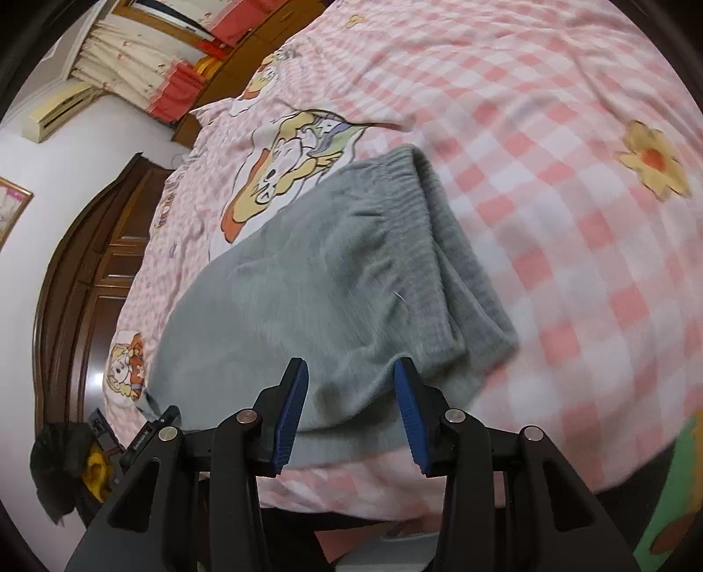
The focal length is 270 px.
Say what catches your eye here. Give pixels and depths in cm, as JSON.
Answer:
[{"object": "ribbed waistband", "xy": [439, 246], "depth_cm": 13.0}, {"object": "cover", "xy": [548, 175], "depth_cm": 9.6}, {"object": "pants", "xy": [298, 281], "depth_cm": 17.7}]

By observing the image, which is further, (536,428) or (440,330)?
(440,330)

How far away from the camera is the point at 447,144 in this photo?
148mm

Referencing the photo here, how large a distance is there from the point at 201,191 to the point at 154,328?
361mm

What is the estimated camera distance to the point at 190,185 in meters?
0.72

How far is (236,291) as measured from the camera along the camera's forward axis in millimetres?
224

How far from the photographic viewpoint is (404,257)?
132mm

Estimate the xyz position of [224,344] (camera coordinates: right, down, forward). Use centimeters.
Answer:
(-12.2, 4.6, 23.5)

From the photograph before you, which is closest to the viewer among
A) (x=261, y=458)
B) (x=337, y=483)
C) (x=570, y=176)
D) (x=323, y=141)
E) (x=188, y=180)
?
(x=261, y=458)

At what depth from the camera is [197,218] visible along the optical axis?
0.51 metres

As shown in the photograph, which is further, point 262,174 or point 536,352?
point 262,174

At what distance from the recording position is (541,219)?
9.8 centimetres

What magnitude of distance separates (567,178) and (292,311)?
0.588ft

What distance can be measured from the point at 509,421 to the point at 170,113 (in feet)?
9.12

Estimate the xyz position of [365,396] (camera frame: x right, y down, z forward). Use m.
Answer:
(0.007, 0.052, 0.133)

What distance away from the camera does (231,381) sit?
0.733 ft

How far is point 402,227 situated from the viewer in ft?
0.44

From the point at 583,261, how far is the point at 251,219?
0.982 feet
